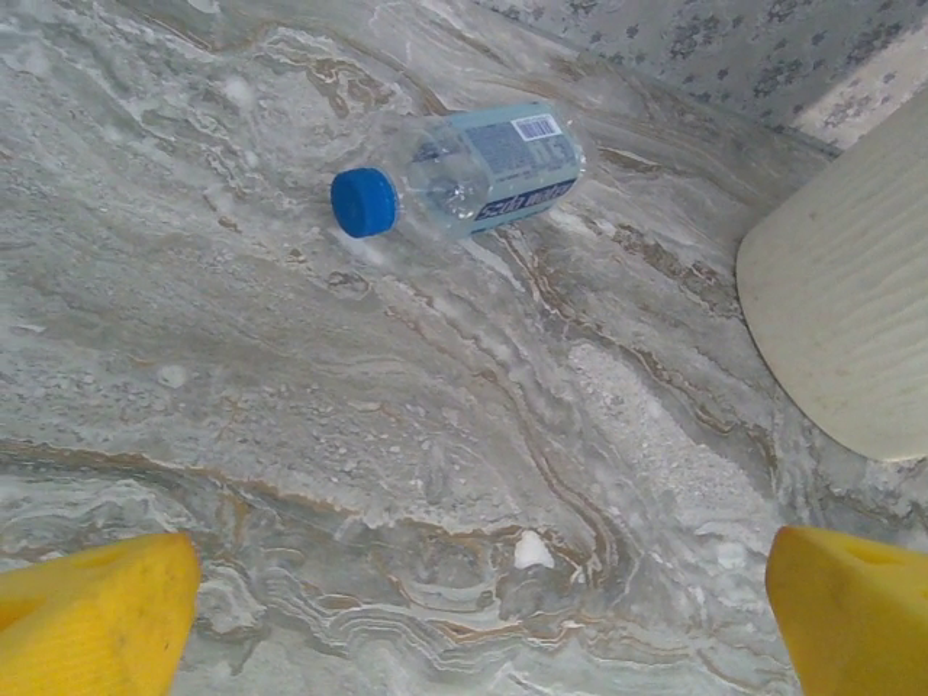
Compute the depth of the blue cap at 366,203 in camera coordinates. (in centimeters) 26.6 centimeters.
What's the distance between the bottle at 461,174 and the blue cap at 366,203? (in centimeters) 5.1 centimeters.
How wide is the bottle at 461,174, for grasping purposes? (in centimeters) 6.5 centimeters.
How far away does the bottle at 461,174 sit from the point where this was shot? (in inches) 11.1 inches.
